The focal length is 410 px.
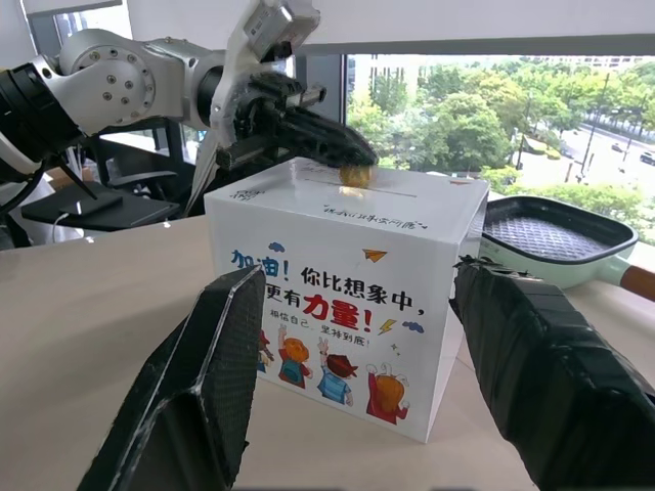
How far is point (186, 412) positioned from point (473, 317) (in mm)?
64

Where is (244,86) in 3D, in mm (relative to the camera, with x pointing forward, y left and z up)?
(282, 54, 112)

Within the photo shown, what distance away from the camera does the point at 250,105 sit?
11.12 inches

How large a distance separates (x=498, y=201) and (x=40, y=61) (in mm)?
495

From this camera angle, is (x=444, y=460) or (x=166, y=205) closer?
(x=444, y=460)

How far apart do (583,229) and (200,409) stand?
0.532 m

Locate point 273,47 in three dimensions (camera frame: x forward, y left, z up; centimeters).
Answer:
(27.0, 3.2, 13.4)

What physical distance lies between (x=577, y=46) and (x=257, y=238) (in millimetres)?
527

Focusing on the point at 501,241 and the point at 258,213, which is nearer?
the point at 258,213

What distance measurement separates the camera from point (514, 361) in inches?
2.85

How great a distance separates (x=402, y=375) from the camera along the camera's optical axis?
237mm

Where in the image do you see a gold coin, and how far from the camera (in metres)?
[355, 174], 0.281 metres

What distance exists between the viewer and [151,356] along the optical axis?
6.8 centimetres

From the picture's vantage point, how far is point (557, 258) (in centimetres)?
38.9

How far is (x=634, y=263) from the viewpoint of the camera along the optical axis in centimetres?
39.3

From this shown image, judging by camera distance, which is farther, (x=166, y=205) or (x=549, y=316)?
(x=166, y=205)

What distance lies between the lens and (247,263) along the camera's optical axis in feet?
0.899

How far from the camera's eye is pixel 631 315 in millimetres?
394
